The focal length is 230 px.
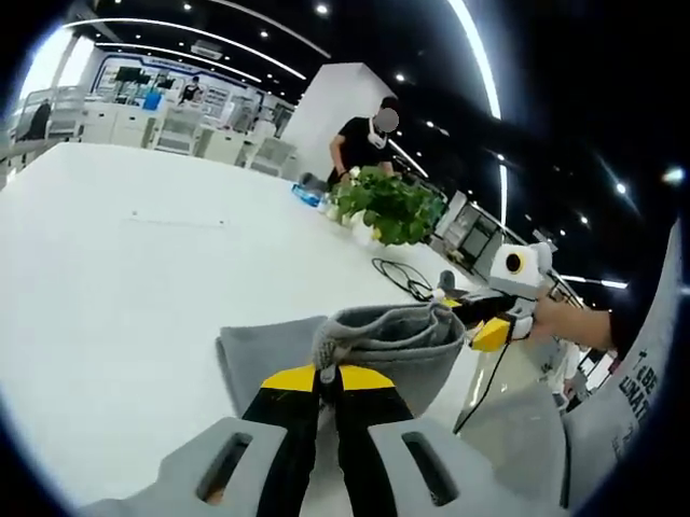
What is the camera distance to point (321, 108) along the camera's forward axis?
285.4 cm

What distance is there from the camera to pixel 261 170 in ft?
8.111

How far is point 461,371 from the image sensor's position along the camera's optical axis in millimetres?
433

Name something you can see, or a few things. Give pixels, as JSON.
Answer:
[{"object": "white table", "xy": [129, 269]}]

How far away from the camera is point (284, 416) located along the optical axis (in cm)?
6.4

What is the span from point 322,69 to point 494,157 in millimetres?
3483

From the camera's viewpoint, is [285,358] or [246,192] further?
[246,192]

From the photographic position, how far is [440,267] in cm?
131.4

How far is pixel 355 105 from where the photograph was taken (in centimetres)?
274.3

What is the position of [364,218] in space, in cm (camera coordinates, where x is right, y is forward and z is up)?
(9.3, 73.4, 14.5)

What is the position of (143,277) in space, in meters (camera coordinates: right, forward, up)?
(-0.262, 0.229, -0.020)

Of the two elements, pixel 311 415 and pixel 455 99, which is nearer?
pixel 311 415

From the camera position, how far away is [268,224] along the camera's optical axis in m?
0.580

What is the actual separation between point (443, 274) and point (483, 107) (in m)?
3.065

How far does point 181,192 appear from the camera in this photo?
474 mm

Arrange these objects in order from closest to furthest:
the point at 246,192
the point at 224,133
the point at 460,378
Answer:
the point at 460,378 < the point at 246,192 < the point at 224,133

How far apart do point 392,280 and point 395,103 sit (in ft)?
4.959

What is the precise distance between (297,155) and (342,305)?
3040 millimetres
